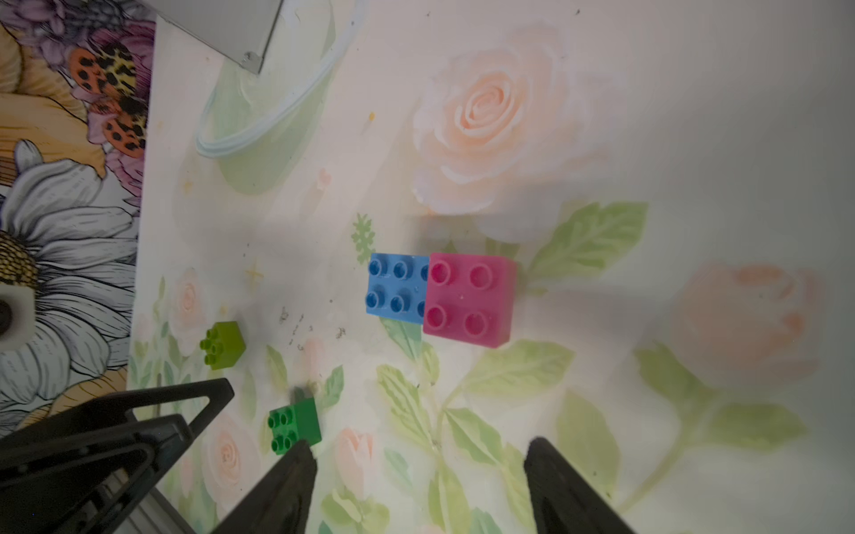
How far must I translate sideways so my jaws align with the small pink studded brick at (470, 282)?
0.02 m to the right.
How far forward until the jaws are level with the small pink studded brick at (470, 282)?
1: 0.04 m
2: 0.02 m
1: 0.04 m
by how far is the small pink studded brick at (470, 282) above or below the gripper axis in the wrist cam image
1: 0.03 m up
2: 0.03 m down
1: 0.03 m up
